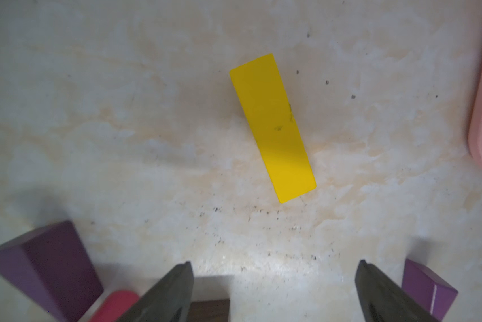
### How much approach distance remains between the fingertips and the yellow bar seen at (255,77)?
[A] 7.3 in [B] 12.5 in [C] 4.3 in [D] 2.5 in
D

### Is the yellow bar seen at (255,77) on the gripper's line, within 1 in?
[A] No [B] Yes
A

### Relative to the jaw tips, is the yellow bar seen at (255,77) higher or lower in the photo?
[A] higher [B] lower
A

